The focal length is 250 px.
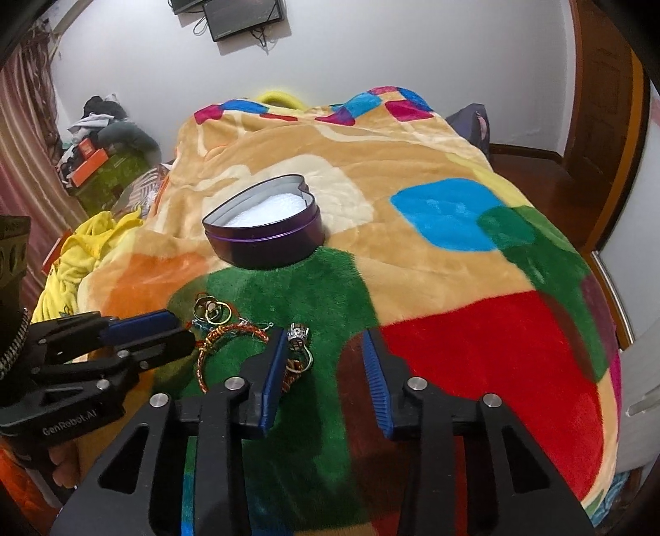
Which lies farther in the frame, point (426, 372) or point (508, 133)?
point (508, 133)

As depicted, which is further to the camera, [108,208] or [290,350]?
[108,208]

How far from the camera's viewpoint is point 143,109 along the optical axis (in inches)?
44.91

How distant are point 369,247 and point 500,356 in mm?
111

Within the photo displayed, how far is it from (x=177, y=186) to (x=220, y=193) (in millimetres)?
325

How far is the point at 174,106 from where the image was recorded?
3.848 ft

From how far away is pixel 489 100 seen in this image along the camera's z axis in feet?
3.452

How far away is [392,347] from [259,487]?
0.098m

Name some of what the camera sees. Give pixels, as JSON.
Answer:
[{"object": "silver ring", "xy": [298, 333]}, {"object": "braided bracelet", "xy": [223, 336]}]

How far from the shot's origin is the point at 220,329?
150 mm

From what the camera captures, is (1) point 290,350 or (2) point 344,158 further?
(2) point 344,158

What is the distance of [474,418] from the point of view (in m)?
0.061

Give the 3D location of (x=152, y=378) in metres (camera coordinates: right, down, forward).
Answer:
(-0.111, 0.069, 0.130)

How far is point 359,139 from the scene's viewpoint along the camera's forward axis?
308 millimetres

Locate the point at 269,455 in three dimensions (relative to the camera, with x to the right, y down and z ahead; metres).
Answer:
(-0.025, 0.087, 0.097)

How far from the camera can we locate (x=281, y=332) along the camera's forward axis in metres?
0.112

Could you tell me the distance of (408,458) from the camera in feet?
0.283

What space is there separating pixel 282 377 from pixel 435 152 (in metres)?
0.297
